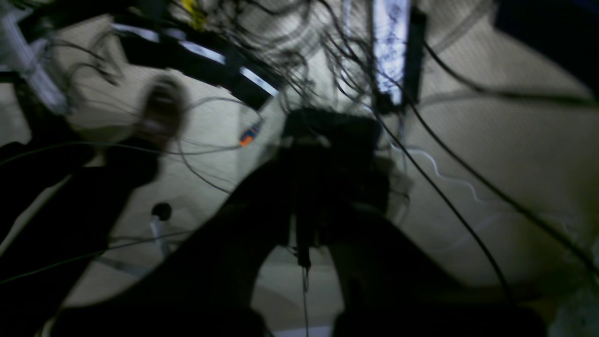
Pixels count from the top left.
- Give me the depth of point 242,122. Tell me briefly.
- The z-distance from the camera to point 242,122 is 61.9 cm.
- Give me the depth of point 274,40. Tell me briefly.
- The z-distance from the camera to point 274,40 is 48.6 cm.
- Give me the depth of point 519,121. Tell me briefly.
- The z-distance from the camera to point 519,121 is 52.6 cm.
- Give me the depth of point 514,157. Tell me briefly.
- The z-distance from the camera to point 514,157 is 57.9 cm.
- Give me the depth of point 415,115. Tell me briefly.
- The z-distance from the camera to point 415,115 is 53.1 cm.
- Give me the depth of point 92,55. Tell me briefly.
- The z-distance from the camera to point 92,55 is 52.8 cm.
